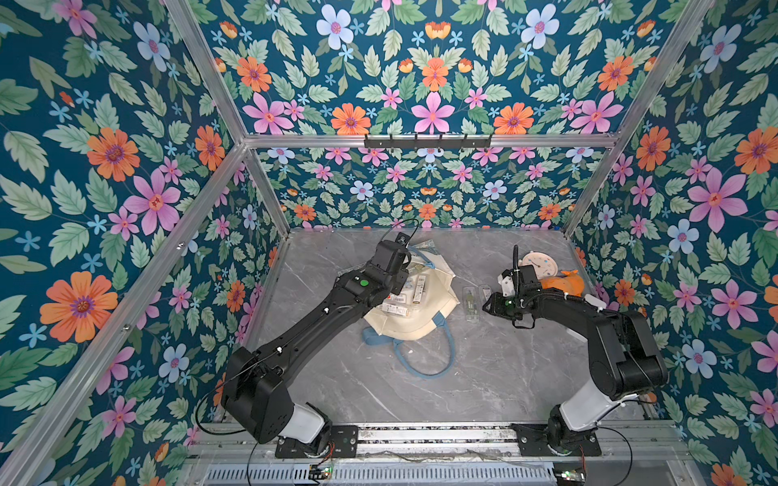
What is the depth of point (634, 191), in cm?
91.3
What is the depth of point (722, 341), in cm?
66.2
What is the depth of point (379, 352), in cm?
91.2
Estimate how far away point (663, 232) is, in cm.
80.2
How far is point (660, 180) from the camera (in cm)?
81.0
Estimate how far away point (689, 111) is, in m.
0.73
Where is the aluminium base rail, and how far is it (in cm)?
(374, 444), 77.2 cm
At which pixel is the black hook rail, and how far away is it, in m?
(392, 144), 0.940 m
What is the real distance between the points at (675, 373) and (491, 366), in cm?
46.9
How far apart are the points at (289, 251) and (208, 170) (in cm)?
43.2
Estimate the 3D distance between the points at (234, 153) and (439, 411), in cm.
96.6
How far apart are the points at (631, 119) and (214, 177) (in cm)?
121.5
